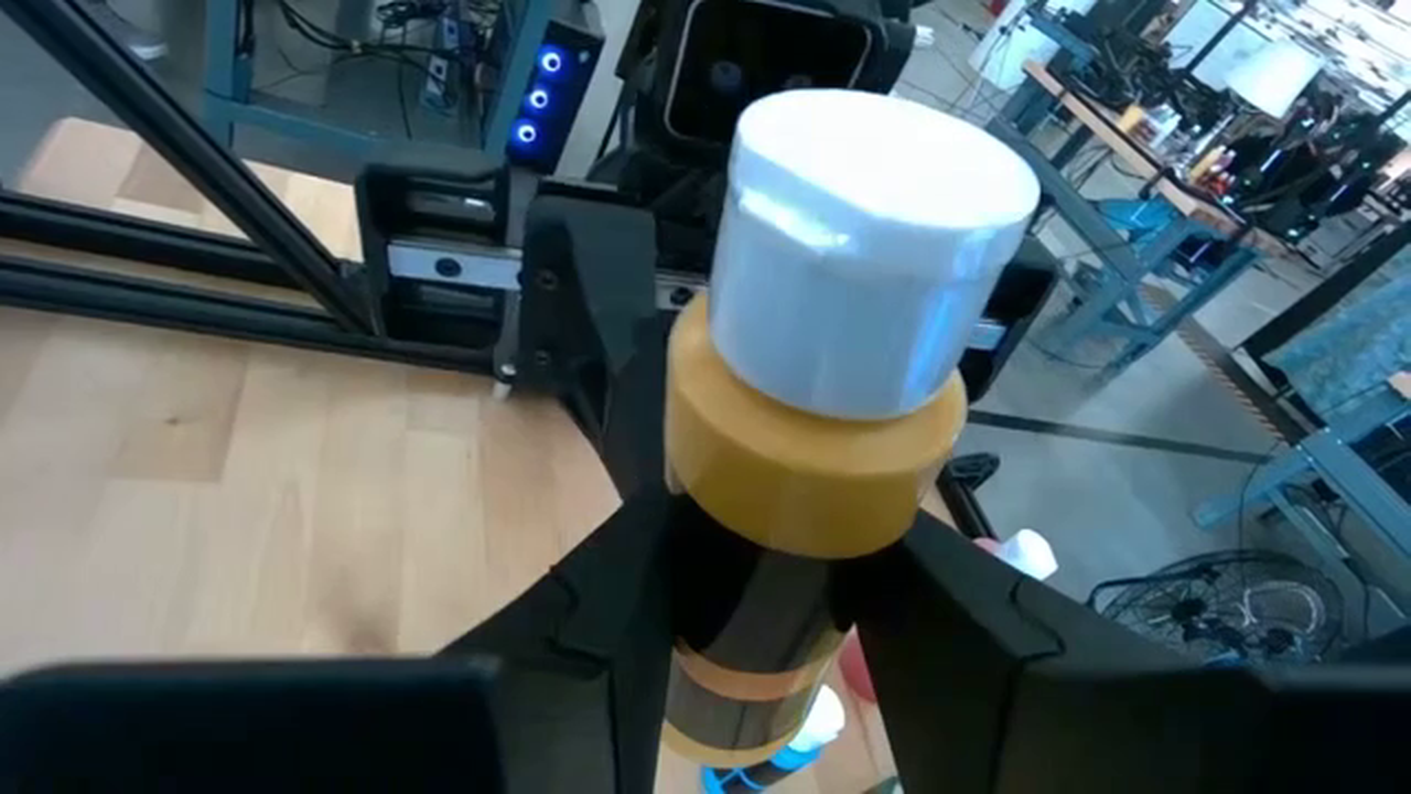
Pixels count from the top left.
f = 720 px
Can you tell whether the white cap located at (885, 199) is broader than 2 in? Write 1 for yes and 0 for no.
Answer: 0
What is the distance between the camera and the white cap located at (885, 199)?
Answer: 5.9 cm
